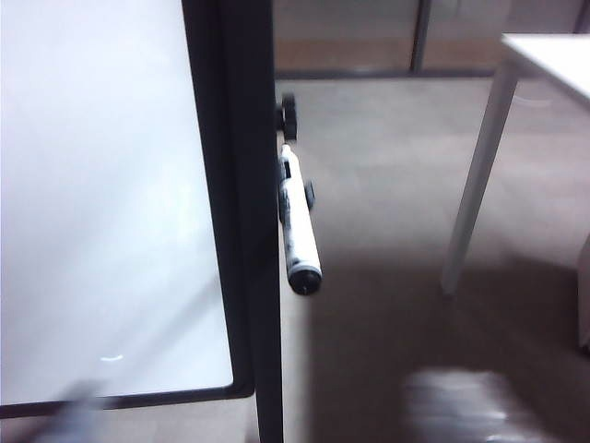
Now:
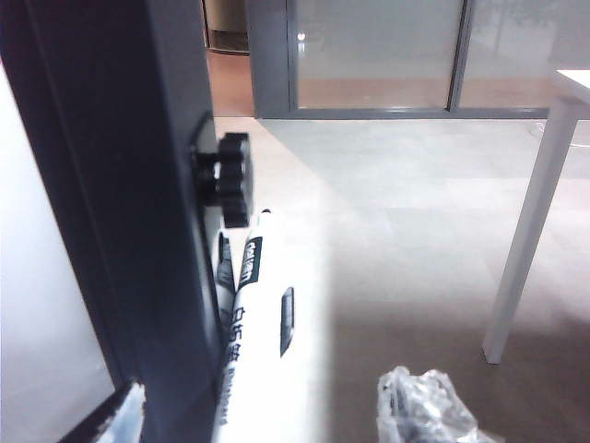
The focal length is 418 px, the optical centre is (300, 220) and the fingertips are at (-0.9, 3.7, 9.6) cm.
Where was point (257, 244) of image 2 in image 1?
[287, 165]
